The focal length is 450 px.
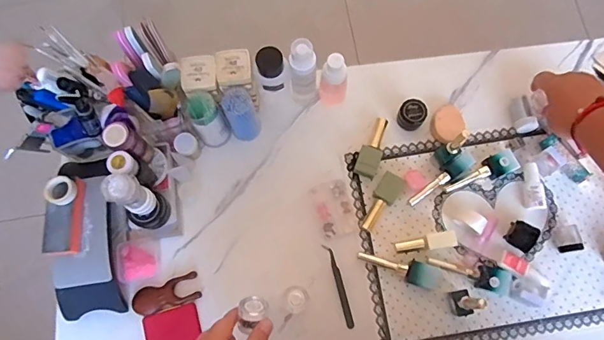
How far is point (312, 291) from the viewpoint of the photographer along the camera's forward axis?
2.013 feet

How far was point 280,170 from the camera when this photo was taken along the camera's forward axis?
659mm

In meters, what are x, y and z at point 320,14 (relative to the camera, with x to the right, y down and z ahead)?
(0.070, -0.598, 1.734)

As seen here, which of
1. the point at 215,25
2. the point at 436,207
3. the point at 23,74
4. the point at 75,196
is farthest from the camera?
the point at 215,25

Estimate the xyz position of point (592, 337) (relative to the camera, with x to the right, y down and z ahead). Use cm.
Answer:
(37.9, 21.9, 58.8)

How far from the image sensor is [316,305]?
0.61m

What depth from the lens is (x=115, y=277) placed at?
601 millimetres

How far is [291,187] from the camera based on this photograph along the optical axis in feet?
2.13

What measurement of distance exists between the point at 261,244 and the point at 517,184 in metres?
0.37

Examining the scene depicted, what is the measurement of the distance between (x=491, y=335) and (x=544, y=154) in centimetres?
25.9

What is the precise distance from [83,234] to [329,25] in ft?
4.54

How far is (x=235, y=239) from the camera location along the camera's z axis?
25.10 inches

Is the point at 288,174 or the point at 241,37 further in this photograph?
the point at 241,37

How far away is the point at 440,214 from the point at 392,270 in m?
0.11

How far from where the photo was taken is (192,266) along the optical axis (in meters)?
0.62

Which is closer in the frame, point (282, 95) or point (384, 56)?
point (282, 95)

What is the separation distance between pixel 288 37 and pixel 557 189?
134.5cm

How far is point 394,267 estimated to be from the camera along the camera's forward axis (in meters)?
0.60

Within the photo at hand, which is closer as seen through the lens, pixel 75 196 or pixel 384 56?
pixel 75 196

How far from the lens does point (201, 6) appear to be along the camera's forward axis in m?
2.09

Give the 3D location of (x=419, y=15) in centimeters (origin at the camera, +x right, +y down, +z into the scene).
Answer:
(52.5, -69.0, 200.8)

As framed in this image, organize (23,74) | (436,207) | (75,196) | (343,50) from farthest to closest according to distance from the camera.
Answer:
(343,50)
(436,207)
(75,196)
(23,74)

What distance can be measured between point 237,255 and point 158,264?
0.353 ft
